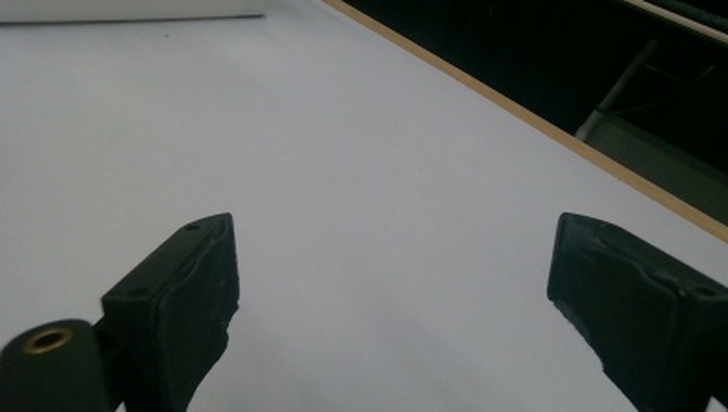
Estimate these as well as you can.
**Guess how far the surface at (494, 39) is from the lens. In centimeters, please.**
The z-distance from the camera to the surface at (494, 39) is 155.0 centimeters.

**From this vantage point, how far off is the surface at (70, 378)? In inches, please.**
The z-distance from the camera to the surface at (70, 378) is 2.0 inches.

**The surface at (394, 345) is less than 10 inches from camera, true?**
yes

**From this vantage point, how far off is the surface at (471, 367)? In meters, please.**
The estimated depth of the surface at (471, 367) from the camera is 0.187 meters.

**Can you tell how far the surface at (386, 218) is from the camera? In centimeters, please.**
The surface at (386, 218) is at a depth of 24.8 centimeters.

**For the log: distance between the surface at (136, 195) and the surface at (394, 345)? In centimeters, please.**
The real-world distance between the surface at (136, 195) and the surface at (394, 345) is approximately 15.1 centimeters.

